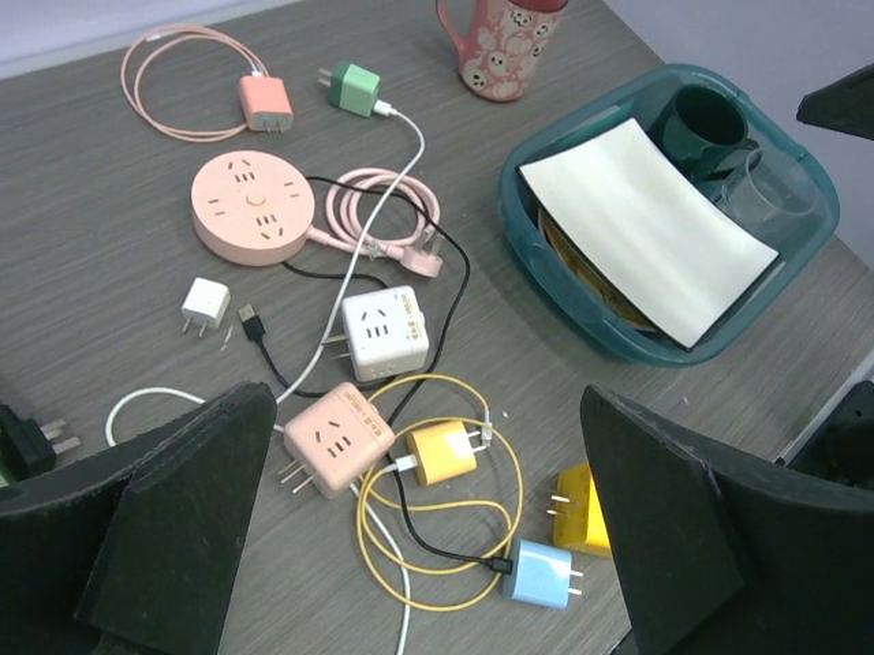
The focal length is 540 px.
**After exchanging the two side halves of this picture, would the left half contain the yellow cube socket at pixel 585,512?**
yes

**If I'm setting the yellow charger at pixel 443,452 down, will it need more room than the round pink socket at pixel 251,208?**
no

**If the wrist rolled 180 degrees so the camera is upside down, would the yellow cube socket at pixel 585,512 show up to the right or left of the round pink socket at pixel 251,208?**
left

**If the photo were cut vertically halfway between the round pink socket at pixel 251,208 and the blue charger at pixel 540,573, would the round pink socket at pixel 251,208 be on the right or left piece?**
left

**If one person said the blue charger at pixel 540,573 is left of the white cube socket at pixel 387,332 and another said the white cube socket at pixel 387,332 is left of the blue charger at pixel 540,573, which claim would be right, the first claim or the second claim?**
the second claim

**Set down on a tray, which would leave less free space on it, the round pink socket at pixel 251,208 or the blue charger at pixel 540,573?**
the round pink socket

